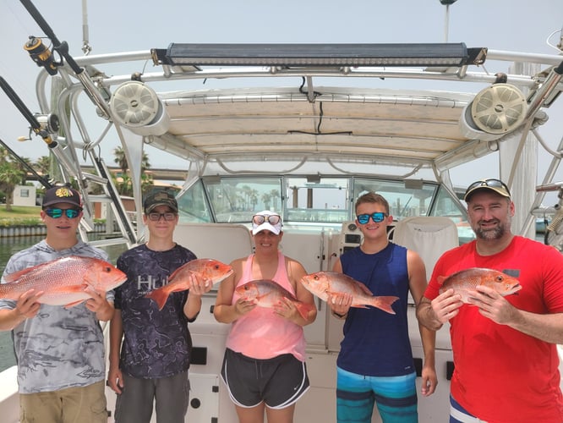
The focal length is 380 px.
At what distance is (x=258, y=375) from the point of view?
8.22 feet

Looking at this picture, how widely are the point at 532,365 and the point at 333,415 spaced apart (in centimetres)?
197

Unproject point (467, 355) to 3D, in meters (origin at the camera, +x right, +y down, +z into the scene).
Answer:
(1.01, 0.78, 2.05)

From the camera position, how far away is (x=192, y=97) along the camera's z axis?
141 inches

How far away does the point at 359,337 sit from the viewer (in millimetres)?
2439

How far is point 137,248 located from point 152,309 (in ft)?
1.42

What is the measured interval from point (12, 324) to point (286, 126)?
3.23m

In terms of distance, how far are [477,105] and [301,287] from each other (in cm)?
196

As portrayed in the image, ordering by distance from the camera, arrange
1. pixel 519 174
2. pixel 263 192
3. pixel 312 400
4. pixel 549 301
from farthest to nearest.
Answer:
pixel 263 192 → pixel 519 174 → pixel 312 400 → pixel 549 301

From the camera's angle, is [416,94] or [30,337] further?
[416,94]

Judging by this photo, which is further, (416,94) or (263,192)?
(263,192)

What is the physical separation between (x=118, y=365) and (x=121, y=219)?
2122 mm

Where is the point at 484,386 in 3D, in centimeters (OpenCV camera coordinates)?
(107, 92, 199)

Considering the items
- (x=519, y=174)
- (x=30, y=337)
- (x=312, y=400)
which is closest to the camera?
(x=30, y=337)

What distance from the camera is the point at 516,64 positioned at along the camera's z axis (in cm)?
432

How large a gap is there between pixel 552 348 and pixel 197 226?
303cm

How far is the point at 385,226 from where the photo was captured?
250 cm

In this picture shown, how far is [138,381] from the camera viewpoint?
2.46 metres

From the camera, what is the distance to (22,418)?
7.50 ft

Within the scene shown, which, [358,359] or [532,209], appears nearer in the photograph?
[358,359]

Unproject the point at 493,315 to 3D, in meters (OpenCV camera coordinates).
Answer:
(0.98, 0.48, 1.74)

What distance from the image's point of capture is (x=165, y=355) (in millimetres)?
2445

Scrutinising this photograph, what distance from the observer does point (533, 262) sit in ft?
6.32
